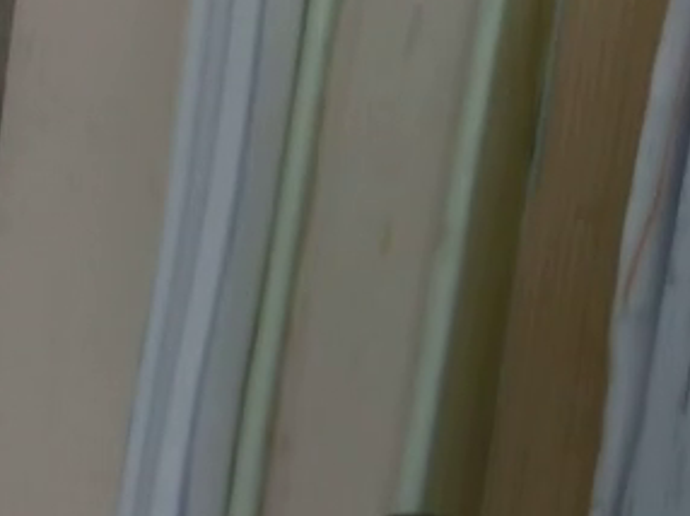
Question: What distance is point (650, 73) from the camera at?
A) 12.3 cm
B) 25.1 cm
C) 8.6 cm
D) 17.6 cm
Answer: D

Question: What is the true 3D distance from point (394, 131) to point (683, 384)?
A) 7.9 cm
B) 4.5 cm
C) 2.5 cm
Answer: B

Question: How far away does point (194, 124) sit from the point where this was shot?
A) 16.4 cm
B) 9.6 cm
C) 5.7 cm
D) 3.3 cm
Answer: A

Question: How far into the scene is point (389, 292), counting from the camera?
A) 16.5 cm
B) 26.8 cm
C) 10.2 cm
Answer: A

